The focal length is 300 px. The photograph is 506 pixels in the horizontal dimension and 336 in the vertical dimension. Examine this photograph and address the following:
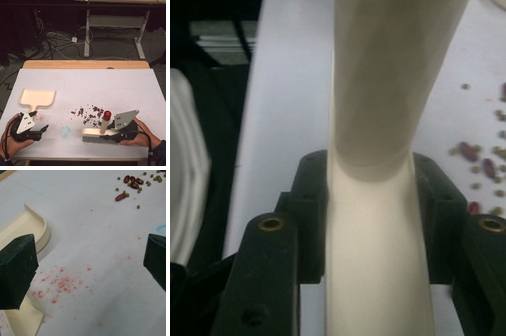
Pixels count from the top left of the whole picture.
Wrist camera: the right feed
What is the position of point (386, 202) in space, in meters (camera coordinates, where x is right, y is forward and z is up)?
(0.014, 0.091, -0.010)

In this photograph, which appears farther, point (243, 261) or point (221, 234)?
point (221, 234)

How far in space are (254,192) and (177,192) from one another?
0.072m

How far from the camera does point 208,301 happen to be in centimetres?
6.6

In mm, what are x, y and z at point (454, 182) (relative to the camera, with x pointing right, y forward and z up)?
(74, 190, -9)

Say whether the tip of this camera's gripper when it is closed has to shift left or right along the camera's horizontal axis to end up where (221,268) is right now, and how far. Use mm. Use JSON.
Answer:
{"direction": "left", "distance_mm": 37}

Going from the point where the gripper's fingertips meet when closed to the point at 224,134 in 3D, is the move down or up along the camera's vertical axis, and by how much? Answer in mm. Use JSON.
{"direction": "up", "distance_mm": 37}

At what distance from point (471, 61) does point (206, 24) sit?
4.885ft

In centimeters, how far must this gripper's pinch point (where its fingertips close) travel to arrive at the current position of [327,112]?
11.8

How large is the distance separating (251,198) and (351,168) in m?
0.101

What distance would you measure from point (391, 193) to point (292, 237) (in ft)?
0.121

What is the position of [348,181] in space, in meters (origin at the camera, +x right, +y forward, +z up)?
(0.003, 0.096, -0.004)

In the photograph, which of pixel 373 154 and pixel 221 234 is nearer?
pixel 373 154

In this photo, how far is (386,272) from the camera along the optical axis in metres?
0.078

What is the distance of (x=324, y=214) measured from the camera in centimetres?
8.6

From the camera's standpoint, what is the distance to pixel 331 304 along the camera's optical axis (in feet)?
0.244

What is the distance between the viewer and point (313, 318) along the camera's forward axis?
0.483 ft

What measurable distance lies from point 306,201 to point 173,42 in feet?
1.052

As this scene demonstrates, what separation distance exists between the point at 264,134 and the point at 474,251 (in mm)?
166

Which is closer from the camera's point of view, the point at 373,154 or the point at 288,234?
the point at 288,234

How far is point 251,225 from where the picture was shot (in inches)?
2.86

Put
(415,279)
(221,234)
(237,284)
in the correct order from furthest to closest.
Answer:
(221,234)
(415,279)
(237,284)

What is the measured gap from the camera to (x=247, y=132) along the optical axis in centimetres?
20.8

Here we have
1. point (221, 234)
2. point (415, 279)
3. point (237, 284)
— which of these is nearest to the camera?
point (237, 284)

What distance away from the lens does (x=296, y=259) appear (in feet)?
0.205

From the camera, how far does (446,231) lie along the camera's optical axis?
0.080 metres

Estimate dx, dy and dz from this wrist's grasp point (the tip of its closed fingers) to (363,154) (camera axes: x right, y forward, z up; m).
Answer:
(-0.001, -0.016, 0.013)
